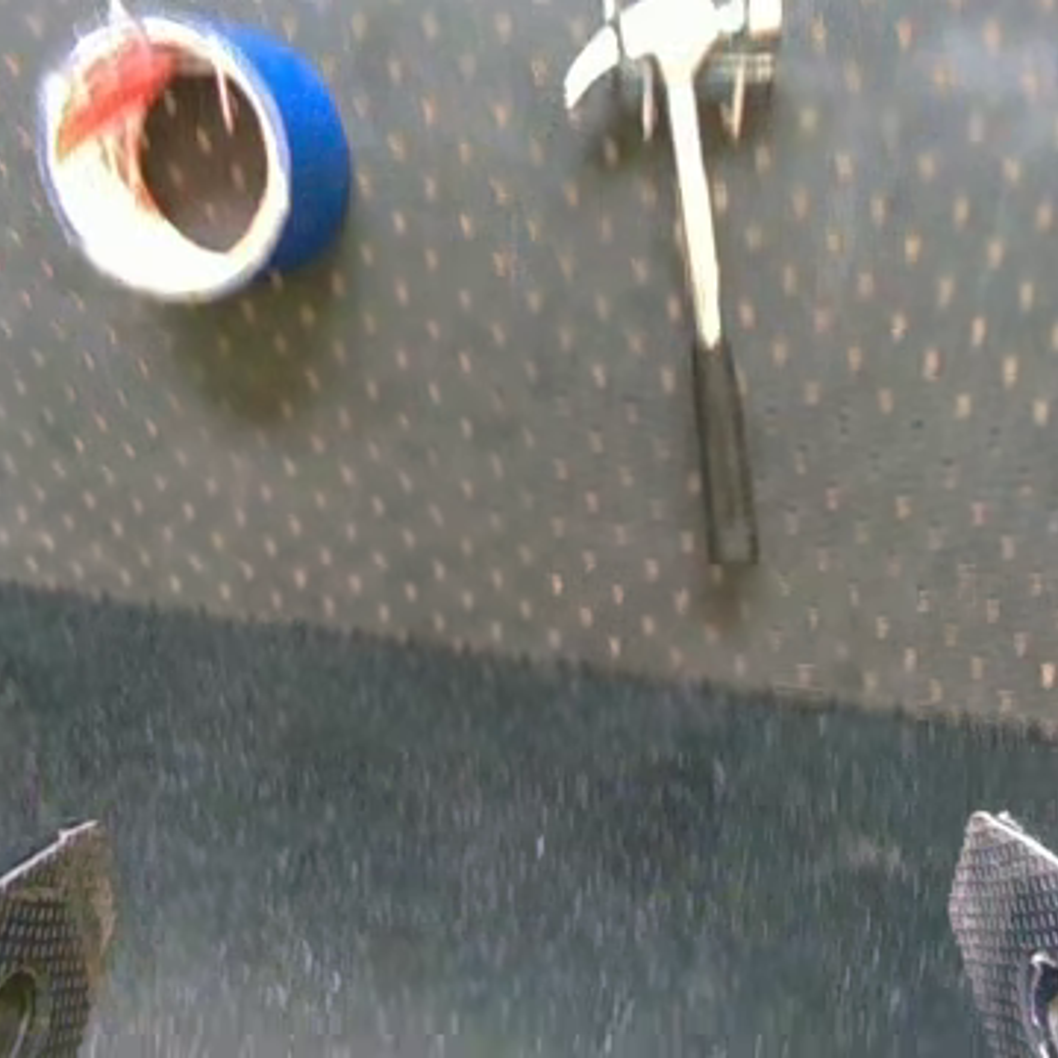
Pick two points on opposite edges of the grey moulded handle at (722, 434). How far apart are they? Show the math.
True size ≈ 8.7 cm
Edge pixels: (715, 345), (734, 565)
Size in the image = √((734 - 715)² + (565 - 345)²) = 221 px
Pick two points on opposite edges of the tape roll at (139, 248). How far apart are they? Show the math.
True size ≈ 10.3 cm
Edge pixels: (50, 202), (331, 97)
Size in the image = √((331 - 50)² + (202 - 97)²) = 300 px
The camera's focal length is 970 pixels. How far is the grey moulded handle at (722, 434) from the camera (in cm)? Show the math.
Distance = focal length · true size / size in the image = 970 · 8.7 / 221 = 38.2 cm
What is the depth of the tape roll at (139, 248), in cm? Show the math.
Distance = focal length · true size / size in the image = 970 · 10.3 / 300 = 33.3 cm
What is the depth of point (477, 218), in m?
0.354
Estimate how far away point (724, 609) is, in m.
0.395
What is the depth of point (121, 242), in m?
0.344
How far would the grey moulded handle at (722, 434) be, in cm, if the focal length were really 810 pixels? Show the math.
Distance = focal length · true size / size in the image = 810 · 8.7 / 221 = 31.9 cm
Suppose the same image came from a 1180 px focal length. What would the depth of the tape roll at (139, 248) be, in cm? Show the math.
Distance = focal length · true size / size in the image = 1180 · 10.3 / 300 = 40.5 cm
